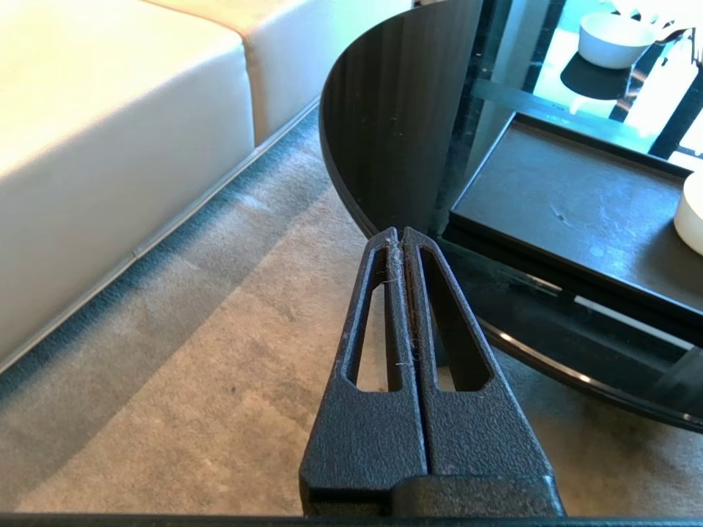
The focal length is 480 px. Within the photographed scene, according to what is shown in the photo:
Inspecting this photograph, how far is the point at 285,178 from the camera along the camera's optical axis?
128.8 cm

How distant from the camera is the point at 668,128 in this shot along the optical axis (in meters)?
0.691

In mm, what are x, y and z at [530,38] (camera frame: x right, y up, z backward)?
(328, 412, -870)

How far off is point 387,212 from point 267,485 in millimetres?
493

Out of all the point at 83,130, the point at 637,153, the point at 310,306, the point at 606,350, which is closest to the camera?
the point at 606,350

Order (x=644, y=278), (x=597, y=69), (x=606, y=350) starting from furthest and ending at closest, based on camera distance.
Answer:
(x=597, y=69), (x=644, y=278), (x=606, y=350)

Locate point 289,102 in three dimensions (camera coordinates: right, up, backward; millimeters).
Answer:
(-147, 382, -1148)

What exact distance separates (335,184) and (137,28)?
0.574 metres

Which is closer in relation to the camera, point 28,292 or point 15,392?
point 28,292

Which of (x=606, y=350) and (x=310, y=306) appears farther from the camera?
(x=310, y=306)

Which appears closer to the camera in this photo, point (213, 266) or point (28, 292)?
point (28, 292)

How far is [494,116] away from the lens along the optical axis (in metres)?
0.680

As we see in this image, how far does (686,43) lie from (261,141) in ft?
2.931

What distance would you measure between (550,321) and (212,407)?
61.9 centimetres

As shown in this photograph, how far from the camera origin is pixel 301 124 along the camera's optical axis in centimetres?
143.6

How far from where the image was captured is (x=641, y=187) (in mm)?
571

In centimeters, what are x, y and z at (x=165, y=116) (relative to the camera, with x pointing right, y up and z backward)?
(-31.4, 24.9, -81.6)

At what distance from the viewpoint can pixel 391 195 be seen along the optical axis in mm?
545

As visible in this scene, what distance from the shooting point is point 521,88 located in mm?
742

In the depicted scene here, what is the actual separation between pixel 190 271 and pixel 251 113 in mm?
374

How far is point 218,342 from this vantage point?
0.933 meters

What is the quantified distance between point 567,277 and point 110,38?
0.839 metres

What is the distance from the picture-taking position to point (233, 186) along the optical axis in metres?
1.267
